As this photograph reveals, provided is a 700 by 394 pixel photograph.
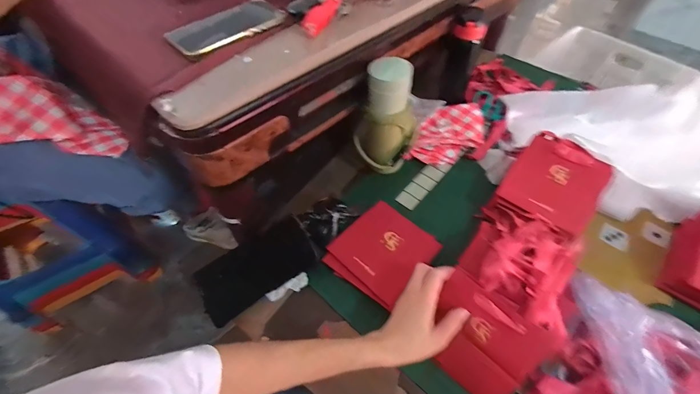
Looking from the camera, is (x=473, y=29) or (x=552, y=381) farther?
(x=473, y=29)

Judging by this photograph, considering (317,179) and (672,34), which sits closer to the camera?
(317,179)

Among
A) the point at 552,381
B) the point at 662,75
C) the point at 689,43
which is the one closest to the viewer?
the point at 552,381

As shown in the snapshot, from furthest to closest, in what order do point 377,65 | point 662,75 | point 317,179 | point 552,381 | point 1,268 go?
point 662,75 → point 1,268 → point 317,179 → point 377,65 → point 552,381

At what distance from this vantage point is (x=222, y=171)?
443mm

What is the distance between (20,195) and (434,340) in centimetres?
82.3

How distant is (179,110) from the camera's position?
0.379 meters

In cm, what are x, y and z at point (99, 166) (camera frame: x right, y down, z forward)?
(-48.1, -5.9, 61.6)

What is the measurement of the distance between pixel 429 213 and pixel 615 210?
36.5 cm

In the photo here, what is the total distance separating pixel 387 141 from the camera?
0.598 meters

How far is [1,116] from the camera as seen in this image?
56.4 cm

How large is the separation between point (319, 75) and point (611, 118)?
615mm

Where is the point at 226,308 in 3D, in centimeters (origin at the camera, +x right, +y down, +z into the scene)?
(-25.7, 23.1, 66.8)

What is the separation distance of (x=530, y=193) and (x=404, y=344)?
1.167 feet

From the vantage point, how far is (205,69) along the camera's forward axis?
0.438 metres

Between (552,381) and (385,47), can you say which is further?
(385,47)

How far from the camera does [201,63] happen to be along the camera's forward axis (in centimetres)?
43.1

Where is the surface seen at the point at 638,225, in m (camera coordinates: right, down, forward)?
(0.537, 0.054, 0.597)

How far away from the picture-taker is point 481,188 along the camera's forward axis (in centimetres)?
64.6

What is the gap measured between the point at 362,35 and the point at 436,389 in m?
0.575

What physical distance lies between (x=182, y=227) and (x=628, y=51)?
168.8 centimetres

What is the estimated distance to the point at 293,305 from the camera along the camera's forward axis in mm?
520

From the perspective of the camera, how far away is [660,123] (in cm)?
62.0
